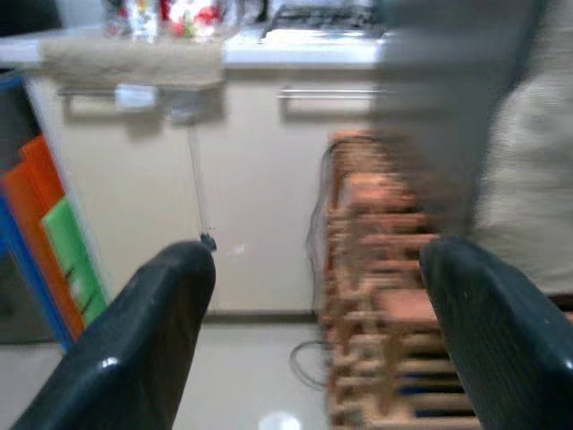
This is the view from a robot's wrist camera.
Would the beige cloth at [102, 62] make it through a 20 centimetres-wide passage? Yes.
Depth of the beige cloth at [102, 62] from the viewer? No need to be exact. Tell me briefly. The camera sees the beige cloth at [102, 62] at a depth of 67 centimetres.
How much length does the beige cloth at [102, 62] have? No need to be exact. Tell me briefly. Tip to tip, the beige cloth at [102, 62] measures about 34 centimetres.
